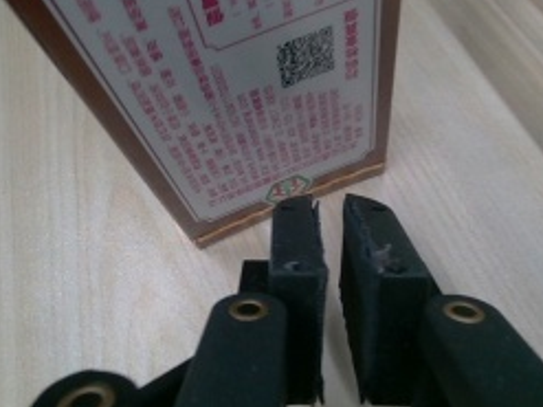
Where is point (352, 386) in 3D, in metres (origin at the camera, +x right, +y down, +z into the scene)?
(0.020, 0.044, 0.115)

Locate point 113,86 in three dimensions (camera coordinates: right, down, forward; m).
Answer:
(-0.026, -0.019, 0.077)

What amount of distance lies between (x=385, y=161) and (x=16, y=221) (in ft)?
0.382

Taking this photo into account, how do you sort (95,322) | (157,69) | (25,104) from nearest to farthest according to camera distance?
(157,69) < (95,322) < (25,104)

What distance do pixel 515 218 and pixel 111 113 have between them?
105 millimetres

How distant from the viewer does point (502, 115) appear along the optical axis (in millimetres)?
142

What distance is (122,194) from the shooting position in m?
0.151

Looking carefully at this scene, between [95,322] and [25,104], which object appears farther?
[25,104]

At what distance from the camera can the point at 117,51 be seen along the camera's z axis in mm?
72

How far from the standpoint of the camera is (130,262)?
0.458 feet

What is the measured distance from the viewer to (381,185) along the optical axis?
13.8cm

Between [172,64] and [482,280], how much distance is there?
92 mm

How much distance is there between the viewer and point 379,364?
70 mm

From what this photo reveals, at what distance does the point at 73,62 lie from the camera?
0.232ft

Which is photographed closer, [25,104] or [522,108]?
[522,108]

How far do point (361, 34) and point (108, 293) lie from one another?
0.320 feet

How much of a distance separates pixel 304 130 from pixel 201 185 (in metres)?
0.027

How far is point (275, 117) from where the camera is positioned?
0.100 meters

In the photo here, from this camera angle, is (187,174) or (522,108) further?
(522,108)

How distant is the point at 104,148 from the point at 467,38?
0.417 feet

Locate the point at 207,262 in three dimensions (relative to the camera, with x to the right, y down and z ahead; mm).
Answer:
(-18, 17, 136)

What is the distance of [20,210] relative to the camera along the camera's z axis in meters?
0.155

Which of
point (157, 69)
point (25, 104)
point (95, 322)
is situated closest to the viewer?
point (157, 69)
